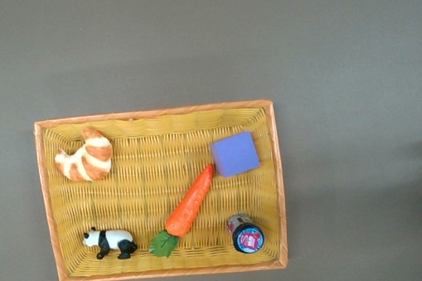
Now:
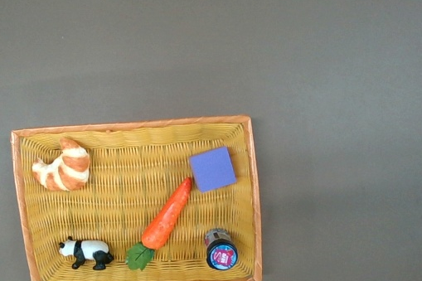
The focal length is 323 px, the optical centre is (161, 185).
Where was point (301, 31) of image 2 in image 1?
[317, 16]
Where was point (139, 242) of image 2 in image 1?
[163, 230]
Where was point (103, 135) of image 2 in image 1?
[125, 124]
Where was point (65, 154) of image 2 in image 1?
[88, 144]
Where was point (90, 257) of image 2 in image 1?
[115, 246]
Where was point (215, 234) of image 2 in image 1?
[239, 219]
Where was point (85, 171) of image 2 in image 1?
[108, 160]
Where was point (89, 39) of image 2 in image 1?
[107, 29]
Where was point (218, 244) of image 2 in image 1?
[244, 227]
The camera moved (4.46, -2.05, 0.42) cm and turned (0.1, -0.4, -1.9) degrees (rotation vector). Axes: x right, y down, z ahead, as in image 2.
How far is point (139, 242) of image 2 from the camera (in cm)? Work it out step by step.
Same point in image 1: (163, 230)
Lens distortion: small
With the camera's turn undone = (163, 230) rotated by (-0.1, 0.4, 1.9) degrees = (164, 231)
Disparity in x = 164 - 139 = 25 px
Pixels from centre = 164 - 161 = 3 px
Depth = (focal length · move right - pixels from centre · move ahead) / disparity = (323 · 4.46 - 3 · 0.42) / 25 = (1440.58 - 1.26) / 25 = 1439.32 / 25 = 57.6 cm
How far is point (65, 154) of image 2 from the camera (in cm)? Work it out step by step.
Same point in image 1: (88, 144)
Lens distortion: small
With the camera's turn undone = (88, 144) rotated by (-0.1, 0.4, 1.9) degrees = (92, 142)
Disparity in x = 92 - 65 = 27 px
Pixels from centre = 92 - 161 = -69 px
Depth = (focal length · move right - pixels from centre · move ahead) / disparity = (323 · 4.46 - (-69) · 0.42) / 27 = (1440.58 - (-28.98)) / 27 = 1469.56 / 27 = 54.4 cm
